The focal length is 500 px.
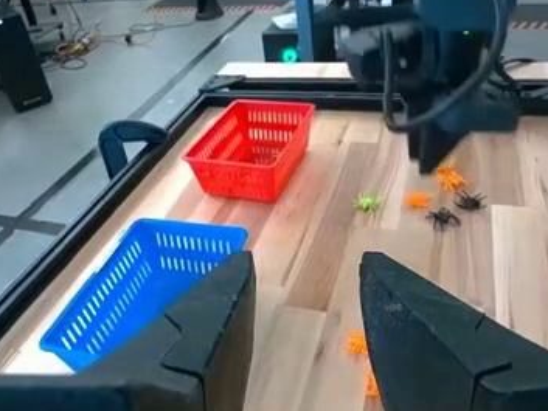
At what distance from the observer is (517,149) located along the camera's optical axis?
59.4 cm

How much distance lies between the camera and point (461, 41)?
34.6cm

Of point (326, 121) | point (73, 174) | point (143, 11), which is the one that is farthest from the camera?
point (143, 11)

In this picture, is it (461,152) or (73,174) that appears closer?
(461,152)

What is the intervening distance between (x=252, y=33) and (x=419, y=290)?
159.71 inches

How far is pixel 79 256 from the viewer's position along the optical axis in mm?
530

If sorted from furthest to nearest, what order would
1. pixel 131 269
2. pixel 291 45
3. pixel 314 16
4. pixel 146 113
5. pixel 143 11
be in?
pixel 143 11, pixel 146 113, pixel 291 45, pixel 314 16, pixel 131 269

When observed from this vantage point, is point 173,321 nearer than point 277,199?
Yes

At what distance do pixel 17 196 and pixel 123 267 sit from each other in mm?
2174

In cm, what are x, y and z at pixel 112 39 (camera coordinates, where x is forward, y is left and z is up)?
(421.2, 137.6, 141.5)

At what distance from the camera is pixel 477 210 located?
513 mm

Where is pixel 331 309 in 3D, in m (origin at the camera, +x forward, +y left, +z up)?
(0.431, -0.049, -0.088)

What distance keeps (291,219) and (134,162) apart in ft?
0.79

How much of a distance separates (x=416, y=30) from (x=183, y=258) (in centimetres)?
28.1

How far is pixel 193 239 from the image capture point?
459mm

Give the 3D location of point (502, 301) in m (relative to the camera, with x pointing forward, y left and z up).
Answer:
(0.415, -0.187, -0.079)

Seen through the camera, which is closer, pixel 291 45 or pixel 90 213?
pixel 90 213

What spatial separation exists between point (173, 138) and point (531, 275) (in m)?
0.48

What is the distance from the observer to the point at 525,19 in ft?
10.93

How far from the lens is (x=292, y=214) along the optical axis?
21.48 inches

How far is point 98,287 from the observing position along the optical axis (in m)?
0.42

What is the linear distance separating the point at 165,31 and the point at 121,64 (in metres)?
0.71

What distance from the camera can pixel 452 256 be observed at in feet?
1.53
